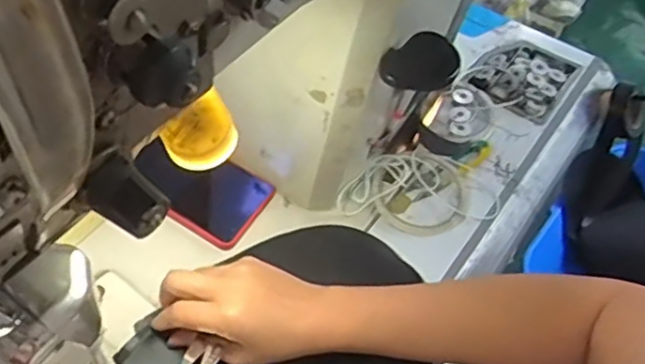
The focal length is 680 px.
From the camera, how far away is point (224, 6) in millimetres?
260

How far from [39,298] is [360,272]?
298 mm

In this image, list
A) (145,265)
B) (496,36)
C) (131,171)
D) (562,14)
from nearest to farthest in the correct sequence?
(131,171) → (145,265) → (496,36) → (562,14)

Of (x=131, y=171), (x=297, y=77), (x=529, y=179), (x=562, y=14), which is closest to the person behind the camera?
(x=131, y=171)

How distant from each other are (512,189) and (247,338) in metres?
0.316

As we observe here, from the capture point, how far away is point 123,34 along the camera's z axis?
0.188m

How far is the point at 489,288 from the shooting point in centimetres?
49.3

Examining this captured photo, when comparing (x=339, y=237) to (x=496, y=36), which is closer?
(x=339, y=237)

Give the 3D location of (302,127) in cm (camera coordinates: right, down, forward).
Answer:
(-1.6, -4.4, 54.1)

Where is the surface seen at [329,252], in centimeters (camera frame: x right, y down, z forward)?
(0.6, 6.2, 59.0)

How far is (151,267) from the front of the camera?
1.856ft

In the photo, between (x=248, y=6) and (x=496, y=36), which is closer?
(x=248, y=6)

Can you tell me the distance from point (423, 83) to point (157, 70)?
26.9 centimetres

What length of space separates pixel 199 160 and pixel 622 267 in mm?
1260

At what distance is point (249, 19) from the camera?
26.1cm

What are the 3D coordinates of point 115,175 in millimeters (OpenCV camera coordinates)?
(-74, -2, 243)

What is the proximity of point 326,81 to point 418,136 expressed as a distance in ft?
0.693

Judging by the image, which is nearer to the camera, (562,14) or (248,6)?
(248,6)

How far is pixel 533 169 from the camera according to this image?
0.677 m

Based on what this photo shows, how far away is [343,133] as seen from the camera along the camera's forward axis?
20.73 inches

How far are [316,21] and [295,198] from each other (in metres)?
0.224

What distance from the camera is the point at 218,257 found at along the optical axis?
577mm

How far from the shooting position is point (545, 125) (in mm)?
701
